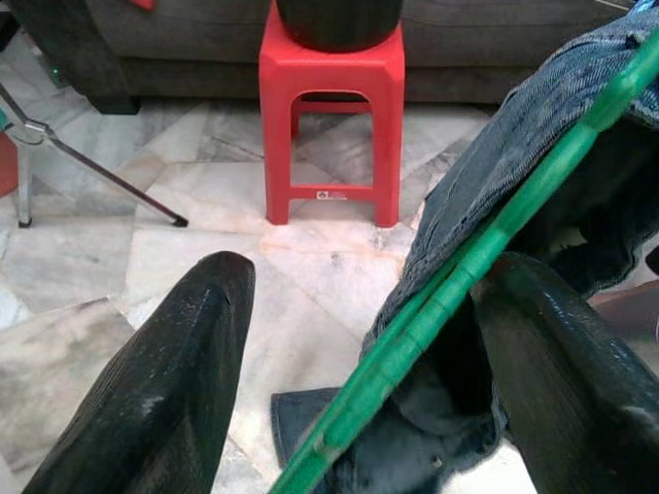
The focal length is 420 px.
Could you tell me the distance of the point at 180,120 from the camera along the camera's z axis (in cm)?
120.2

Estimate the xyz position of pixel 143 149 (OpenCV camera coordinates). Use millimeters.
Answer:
(-508, -263, 1139)

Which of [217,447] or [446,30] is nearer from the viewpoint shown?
[217,447]

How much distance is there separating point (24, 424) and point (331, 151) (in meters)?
0.906

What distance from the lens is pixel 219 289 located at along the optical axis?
7.6 centimetres

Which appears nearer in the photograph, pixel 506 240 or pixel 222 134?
pixel 506 240

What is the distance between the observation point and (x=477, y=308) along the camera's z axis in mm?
87

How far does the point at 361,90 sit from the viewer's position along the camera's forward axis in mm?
771

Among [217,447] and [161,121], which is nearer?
[217,447]

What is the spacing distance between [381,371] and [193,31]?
3.536ft

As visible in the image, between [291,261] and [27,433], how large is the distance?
0.585 metres

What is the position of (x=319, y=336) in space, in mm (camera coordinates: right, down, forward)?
(-19, 187, 857)

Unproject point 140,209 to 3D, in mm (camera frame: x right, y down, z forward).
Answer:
(-465, -89, 1025)

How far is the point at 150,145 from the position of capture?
1146 mm

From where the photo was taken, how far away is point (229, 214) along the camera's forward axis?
1.022m

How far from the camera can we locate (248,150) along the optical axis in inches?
45.01

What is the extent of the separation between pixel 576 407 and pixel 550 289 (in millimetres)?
21

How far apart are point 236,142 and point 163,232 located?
334 mm

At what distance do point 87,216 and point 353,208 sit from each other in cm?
65.3

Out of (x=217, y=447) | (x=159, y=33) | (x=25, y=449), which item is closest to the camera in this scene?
(x=217, y=447)

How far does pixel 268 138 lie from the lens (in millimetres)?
840

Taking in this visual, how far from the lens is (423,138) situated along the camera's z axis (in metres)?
1.220

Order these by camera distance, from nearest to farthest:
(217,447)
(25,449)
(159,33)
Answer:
(217,447) → (25,449) → (159,33)
